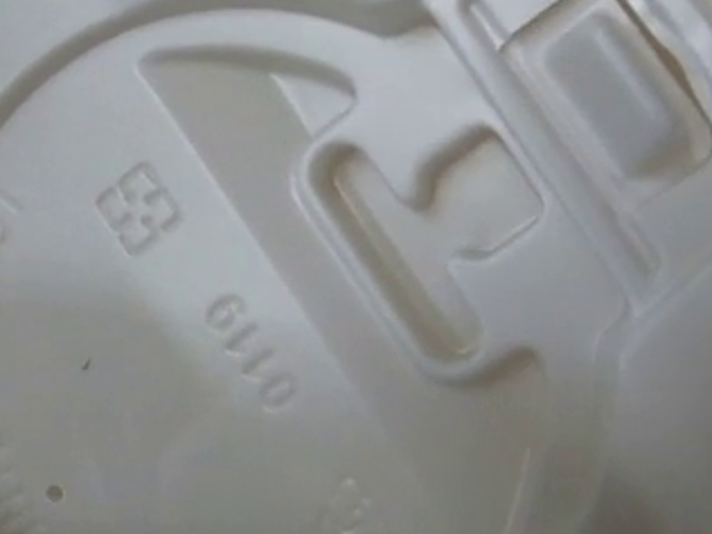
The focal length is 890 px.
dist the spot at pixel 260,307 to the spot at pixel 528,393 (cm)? Around 2.3 cm, point to point.
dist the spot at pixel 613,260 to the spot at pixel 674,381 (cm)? Around 1.0 cm, point to point.
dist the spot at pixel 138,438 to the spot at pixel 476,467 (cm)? Around 2.9 cm, point to point.
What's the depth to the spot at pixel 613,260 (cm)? Its depth is about 6.5 cm.
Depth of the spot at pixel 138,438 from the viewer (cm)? About 7.7 cm from the camera.
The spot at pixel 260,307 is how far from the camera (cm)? Close to 7.4 cm.
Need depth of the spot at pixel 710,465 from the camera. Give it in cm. It's roughly 6.4 cm from the lens.
